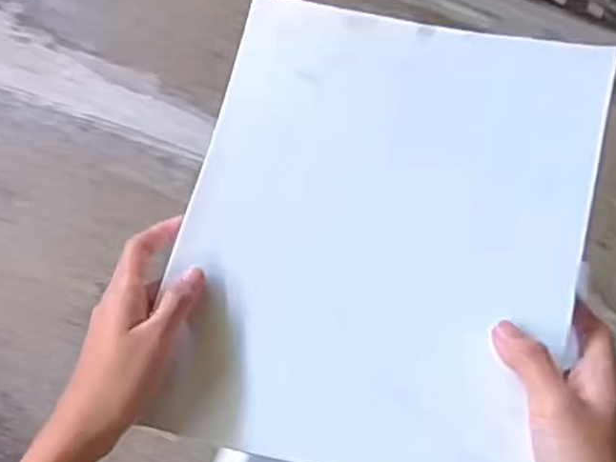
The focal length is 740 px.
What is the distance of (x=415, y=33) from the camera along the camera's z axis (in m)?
0.47

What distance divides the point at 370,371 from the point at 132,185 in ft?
1.11

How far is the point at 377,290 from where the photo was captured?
41.5 centimetres

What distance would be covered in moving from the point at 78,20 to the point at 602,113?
0.55 metres

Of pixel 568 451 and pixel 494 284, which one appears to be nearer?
pixel 568 451

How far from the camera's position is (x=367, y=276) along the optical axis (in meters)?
0.42

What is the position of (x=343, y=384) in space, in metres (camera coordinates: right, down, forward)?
(0.018, 0.082, 0.399)

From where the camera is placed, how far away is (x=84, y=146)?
0.68 m

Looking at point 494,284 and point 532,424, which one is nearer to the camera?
point 532,424

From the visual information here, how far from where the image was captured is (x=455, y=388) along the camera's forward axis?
393 mm

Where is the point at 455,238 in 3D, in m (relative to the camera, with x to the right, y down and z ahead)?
(0.076, 0.006, 0.421)

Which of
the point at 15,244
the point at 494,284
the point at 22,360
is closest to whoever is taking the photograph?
the point at 494,284

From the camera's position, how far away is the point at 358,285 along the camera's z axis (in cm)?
41.6

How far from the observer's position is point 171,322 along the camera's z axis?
14.78 inches

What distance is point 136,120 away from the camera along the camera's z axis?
2.351ft

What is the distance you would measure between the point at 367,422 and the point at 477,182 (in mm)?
143

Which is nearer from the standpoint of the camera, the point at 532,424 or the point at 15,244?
the point at 532,424

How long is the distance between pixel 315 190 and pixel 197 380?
0.12 meters

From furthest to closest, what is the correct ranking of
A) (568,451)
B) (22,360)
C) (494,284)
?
(22,360) → (494,284) → (568,451)

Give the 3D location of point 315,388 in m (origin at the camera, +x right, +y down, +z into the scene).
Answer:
(0.003, 0.084, 0.398)

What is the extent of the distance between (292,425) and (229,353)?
0.05 metres

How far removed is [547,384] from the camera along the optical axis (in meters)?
0.37

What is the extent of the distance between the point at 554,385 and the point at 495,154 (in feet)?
0.43
